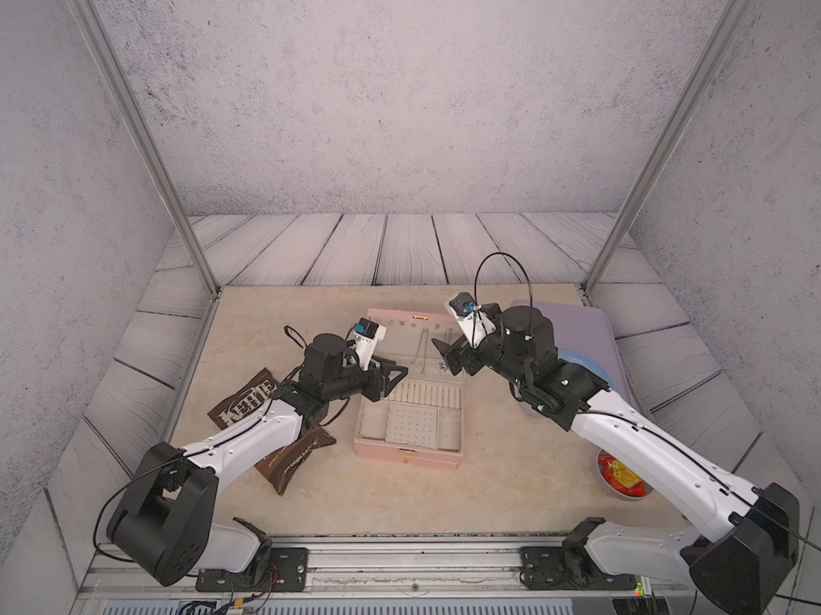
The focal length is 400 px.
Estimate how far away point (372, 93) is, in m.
0.85
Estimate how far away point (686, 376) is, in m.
0.88
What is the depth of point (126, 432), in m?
0.85
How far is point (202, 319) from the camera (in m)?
1.22
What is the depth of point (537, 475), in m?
0.86
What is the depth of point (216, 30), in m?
0.77
